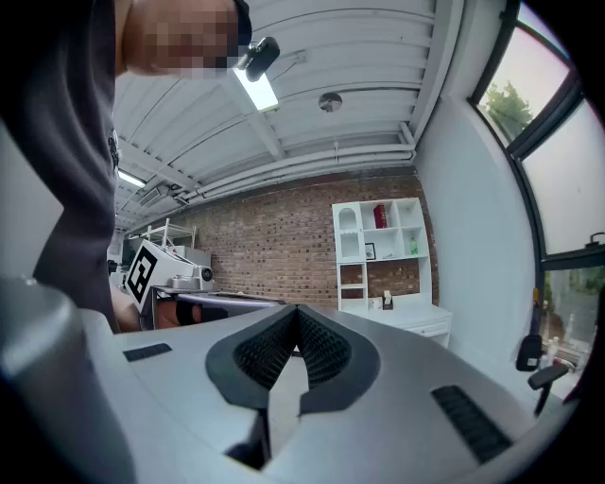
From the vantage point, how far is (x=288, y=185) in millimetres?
2182

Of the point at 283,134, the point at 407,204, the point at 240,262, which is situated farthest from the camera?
the point at 240,262

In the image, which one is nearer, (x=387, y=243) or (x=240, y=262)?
(x=387, y=243)

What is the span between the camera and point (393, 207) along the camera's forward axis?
1.413 meters

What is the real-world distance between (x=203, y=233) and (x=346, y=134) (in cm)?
301.8

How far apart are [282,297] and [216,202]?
7.173 feet

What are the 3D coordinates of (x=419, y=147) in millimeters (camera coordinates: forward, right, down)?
(1431, 1669, -1232)

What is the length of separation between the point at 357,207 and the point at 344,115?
116.2 centimetres

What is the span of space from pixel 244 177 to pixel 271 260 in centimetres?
129.0

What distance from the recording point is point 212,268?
7.566ft

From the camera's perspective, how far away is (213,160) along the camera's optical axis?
202.6cm

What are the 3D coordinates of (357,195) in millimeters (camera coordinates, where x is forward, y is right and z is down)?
(1845, 815, -574)

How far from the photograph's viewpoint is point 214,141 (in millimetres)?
1654

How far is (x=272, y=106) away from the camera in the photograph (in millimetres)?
1122

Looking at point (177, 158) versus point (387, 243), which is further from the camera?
point (177, 158)

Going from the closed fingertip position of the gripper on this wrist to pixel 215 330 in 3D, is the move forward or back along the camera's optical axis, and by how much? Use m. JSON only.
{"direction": "back", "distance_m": 0.046}

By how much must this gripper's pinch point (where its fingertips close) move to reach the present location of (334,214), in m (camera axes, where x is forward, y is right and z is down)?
(1.440, 0.400, -0.305)

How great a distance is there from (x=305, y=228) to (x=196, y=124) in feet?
6.717

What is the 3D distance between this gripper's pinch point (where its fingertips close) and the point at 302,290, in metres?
1.839

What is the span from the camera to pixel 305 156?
1.639 metres

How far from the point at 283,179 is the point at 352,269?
5.281ft

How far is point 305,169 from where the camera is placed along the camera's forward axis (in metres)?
1.848

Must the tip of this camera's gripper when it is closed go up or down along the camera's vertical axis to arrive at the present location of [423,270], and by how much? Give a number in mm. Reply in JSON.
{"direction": "down", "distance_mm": 330}

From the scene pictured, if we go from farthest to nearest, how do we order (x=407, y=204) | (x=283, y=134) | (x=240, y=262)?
(x=240, y=262) → (x=283, y=134) → (x=407, y=204)

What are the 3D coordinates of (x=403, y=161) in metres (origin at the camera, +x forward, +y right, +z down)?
(1.559, 1.428, -1.035)

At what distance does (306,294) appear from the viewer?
1.796 metres

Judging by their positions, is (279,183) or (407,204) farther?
(279,183)
